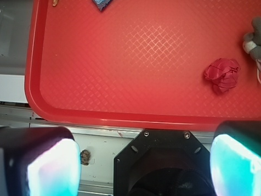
Q1. What depth does the camera see the red crumpled ball at pixel <222, 74> at in m? Number only.
A1. 0.255

Q2. how wide would u say the red crumpled ball at pixel <222, 74> is
In m, please. Number only.
A2. 0.048

Q3. How far from the camera would you say the tray at pixel <136, 48> is in m? Number only.
A3. 0.289

